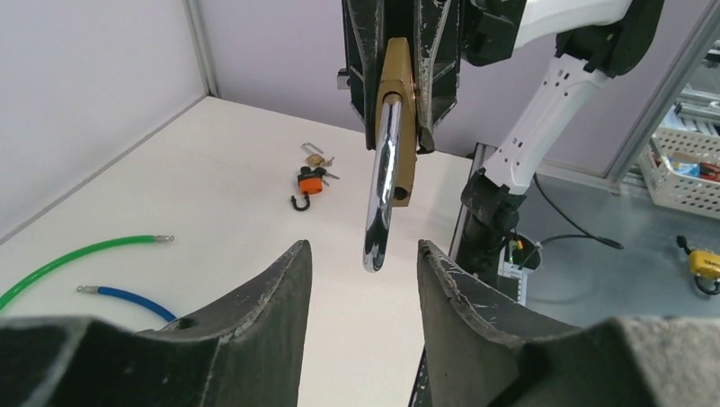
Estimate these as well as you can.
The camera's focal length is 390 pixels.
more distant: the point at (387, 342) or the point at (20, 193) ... the point at (20, 193)
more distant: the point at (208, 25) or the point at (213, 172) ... the point at (208, 25)
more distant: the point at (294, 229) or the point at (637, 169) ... the point at (637, 169)
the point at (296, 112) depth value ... 103.1 cm
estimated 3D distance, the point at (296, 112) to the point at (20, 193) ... 59.3 cm
